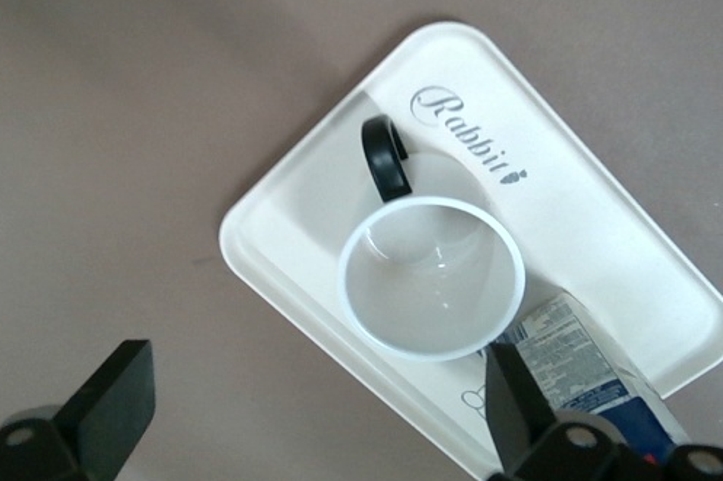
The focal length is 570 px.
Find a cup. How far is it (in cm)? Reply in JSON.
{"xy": [429, 268], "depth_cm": 37.6}
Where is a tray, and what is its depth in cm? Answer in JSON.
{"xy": [445, 86], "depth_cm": 33.9}
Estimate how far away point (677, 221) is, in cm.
36.1
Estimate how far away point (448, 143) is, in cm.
35.0
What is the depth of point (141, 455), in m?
0.447
